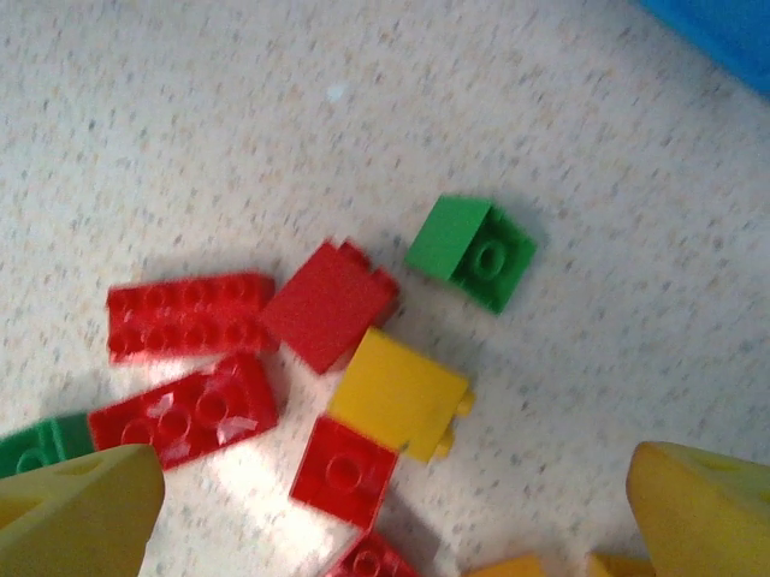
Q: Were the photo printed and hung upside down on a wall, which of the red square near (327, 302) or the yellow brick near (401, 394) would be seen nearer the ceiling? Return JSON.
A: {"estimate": "the yellow brick"}
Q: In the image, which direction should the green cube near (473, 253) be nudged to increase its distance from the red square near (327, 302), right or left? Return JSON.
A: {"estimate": "right"}
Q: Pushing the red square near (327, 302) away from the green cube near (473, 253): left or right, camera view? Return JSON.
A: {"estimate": "left"}
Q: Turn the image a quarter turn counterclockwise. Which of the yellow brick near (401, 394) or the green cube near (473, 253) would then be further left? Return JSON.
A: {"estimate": "the green cube"}
